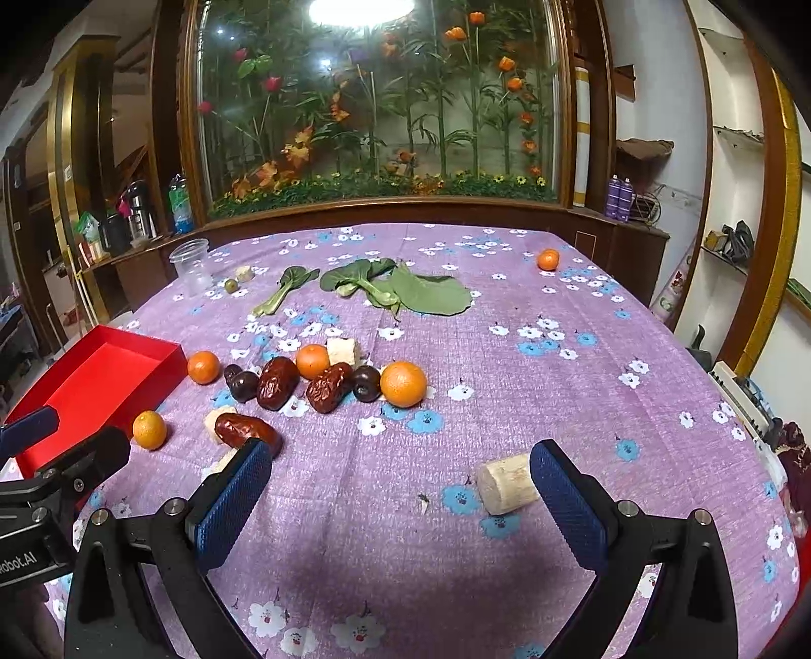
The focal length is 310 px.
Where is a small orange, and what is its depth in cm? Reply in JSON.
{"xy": [310, 358], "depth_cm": 25.7}
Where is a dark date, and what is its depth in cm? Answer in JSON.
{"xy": [328, 390], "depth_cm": 22.6}
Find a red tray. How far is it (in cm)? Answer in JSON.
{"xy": [139, 371], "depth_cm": 27.2}
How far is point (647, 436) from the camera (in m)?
0.190
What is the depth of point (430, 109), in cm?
107.3
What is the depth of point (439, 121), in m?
1.109
